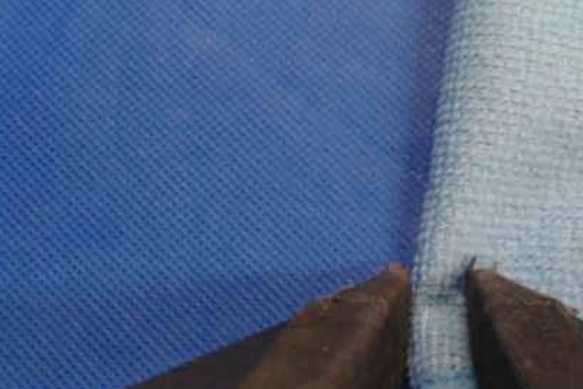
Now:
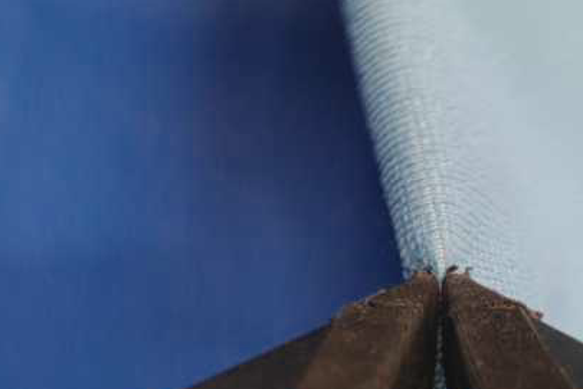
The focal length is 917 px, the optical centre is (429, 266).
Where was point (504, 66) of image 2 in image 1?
out of view
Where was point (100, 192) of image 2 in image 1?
out of view
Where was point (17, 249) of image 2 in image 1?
out of view
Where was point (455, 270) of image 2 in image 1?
moved
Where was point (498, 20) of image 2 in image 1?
out of view
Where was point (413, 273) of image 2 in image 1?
moved
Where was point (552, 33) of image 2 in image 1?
out of view
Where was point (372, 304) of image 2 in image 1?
on the gripper
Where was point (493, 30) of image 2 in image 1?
out of view
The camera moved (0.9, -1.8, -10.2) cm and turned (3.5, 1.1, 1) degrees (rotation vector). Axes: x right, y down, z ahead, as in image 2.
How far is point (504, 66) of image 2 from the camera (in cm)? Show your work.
In image 1: out of view, so can't triangulate
Estimated depth ≈ 25.5 cm
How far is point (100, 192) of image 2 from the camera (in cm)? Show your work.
In image 1: out of view, so can't triangulate
Estimated depth ≈ 26.5 cm
